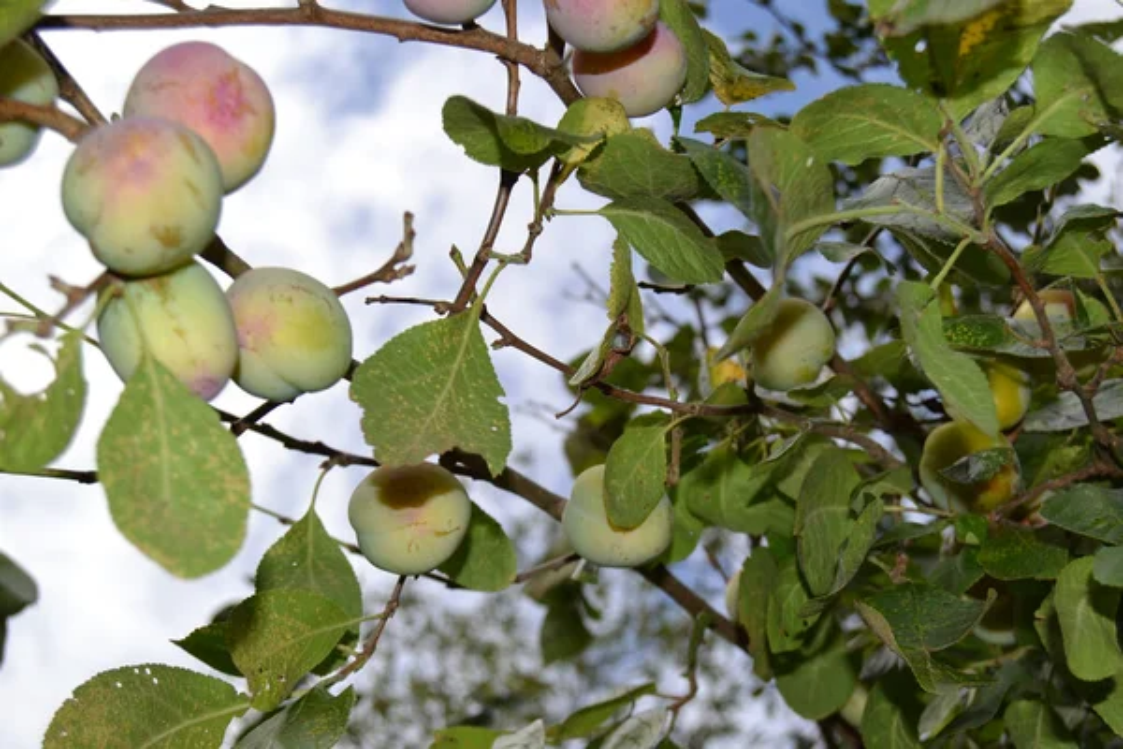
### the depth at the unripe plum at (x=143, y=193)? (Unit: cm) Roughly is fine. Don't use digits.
Forty-seven centimetres.

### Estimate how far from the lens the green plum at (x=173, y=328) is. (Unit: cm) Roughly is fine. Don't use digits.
Forty-nine centimetres.

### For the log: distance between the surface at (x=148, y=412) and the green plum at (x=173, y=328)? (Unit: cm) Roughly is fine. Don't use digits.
Three centimetres.

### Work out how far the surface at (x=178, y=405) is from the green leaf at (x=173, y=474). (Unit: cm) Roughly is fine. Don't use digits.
Two centimetres.

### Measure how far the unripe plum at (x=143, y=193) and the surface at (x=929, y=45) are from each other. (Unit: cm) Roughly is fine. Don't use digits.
Twenty-six centimetres.

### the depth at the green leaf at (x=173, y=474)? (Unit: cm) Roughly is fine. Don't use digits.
Forty-seven centimetres.

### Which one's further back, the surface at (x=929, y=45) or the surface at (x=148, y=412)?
The surface at (x=929, y=45).

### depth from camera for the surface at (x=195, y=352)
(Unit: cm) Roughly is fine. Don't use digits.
Fifty centimetres.

